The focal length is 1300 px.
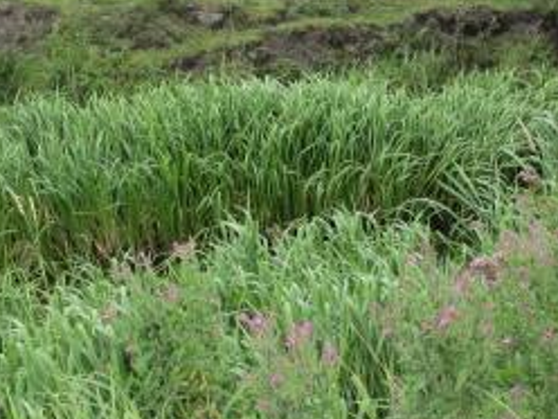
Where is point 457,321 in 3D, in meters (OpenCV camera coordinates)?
(0.45, 0.28, 3.27)

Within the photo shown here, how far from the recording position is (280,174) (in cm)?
675

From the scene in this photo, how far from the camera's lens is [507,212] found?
18.3 ft

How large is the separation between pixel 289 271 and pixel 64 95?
3338 millimetres

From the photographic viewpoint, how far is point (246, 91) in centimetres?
711

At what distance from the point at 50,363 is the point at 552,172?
9.19 feet

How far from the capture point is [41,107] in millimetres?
7143

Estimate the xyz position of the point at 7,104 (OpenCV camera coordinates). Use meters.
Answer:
(-1.75, -0.68, 8.40)

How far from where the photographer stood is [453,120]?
22.7 ft

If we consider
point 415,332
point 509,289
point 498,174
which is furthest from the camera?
point 498,174

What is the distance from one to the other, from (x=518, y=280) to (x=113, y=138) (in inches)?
134

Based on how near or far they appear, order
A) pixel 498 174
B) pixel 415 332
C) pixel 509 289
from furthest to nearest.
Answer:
pixel 498 174
pixel 509 289
pixel 415 332

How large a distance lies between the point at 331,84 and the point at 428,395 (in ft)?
14.9

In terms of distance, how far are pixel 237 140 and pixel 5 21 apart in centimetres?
375

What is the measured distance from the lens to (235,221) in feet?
20.1

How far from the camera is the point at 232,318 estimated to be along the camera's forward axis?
4.81 meters

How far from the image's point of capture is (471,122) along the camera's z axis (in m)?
7.01

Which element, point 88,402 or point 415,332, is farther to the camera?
point 88,402

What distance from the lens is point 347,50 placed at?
380 inches

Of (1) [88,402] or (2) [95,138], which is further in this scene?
(2) [95,138]

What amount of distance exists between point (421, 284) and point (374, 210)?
2.46m

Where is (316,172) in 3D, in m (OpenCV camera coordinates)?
(0.19, -0.19, 6.71)

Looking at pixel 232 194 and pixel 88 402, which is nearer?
pixel 88 402
